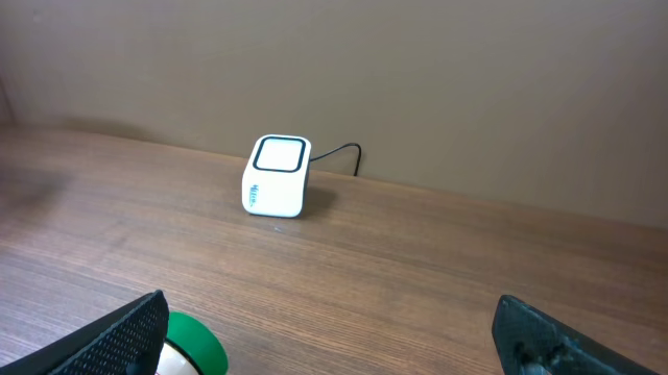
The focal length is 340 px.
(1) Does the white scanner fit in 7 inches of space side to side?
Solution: Yes.
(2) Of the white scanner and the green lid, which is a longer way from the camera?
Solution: white scanner
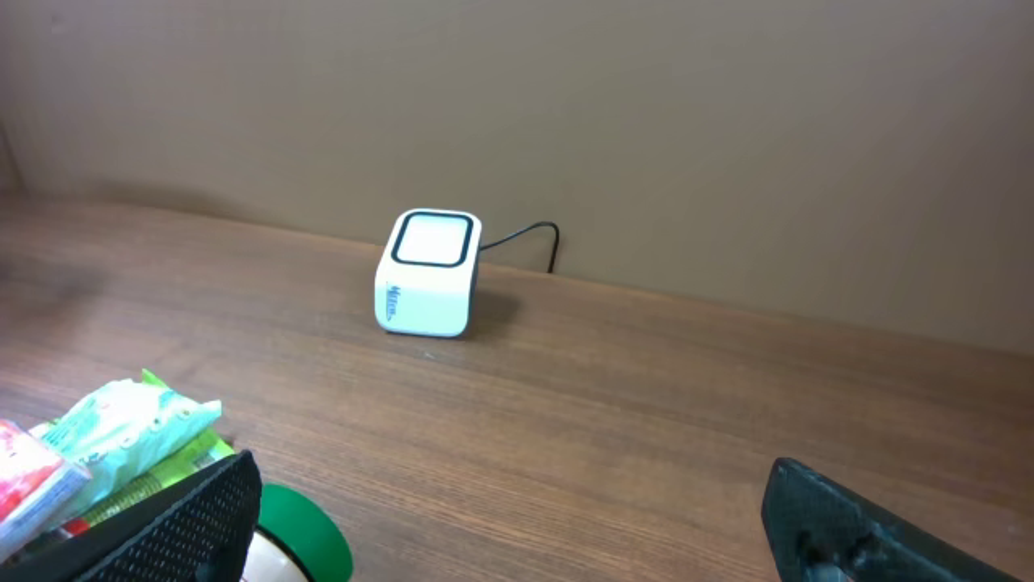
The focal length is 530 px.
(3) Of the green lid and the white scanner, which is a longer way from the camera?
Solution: white scanner
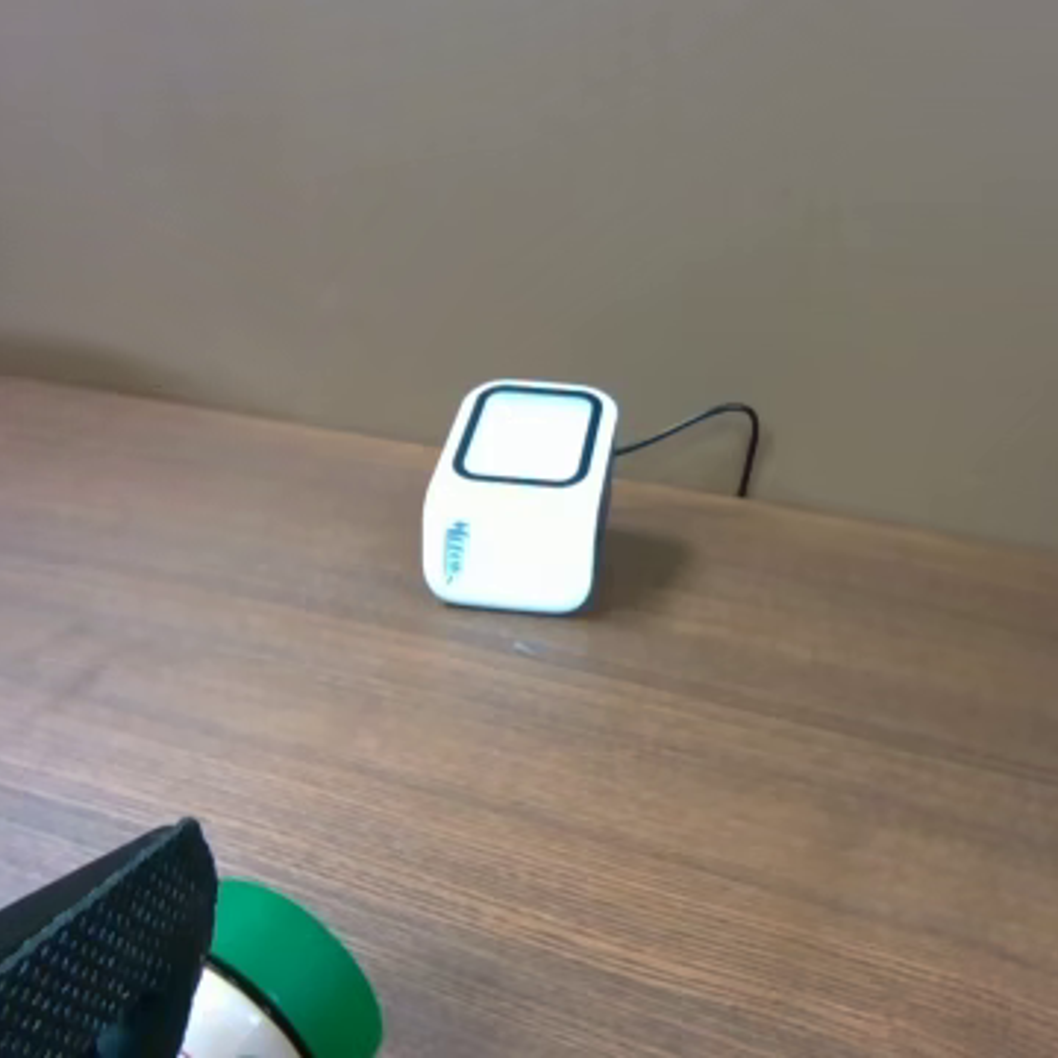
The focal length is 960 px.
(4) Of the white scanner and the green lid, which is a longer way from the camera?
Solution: white scanner
